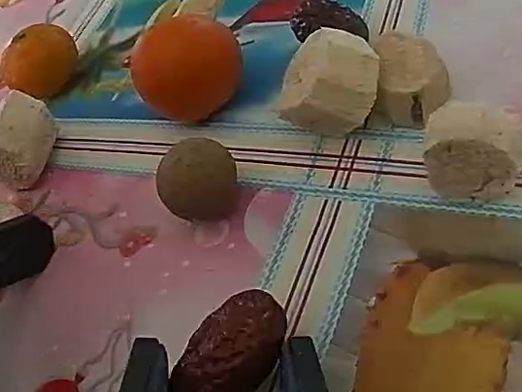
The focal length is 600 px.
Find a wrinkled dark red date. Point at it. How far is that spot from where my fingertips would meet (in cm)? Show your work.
Where the fingertips would meet: at (227, 365), depth ≈ 12.9 cm
Wrinkled dark red date: at (227, 367), depth ≈ 11.2 cm
Forward = object depth − fingertip depth = 11.2 − 12.9 = -1.7 cm
Right of the fingertips ≈ 0.0 cm
Down from the fingertips ≈ -0.4 cm
Total distance = √(forward² + right² + down²) = √((-1.7)² + 0.0² + (-0.4)²) = 1.7 cm
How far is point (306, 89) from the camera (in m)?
0.147
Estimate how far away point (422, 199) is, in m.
0.138
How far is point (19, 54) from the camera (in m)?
0.216
